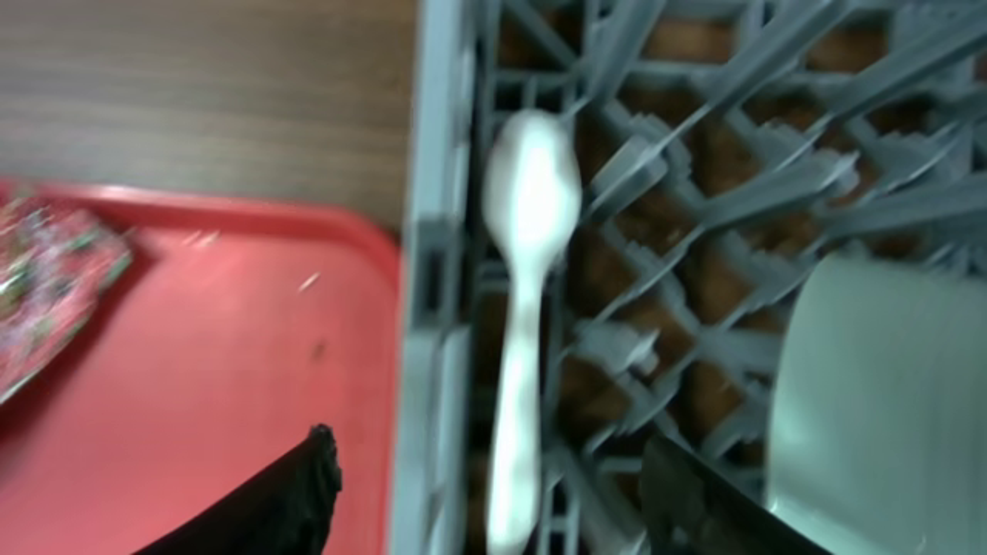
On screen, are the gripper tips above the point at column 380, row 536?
Yes.
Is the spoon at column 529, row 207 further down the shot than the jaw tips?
No.
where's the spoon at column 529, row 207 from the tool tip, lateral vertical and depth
Estimate: 0.011m to the right, 0.029m up and 0.068m forward.
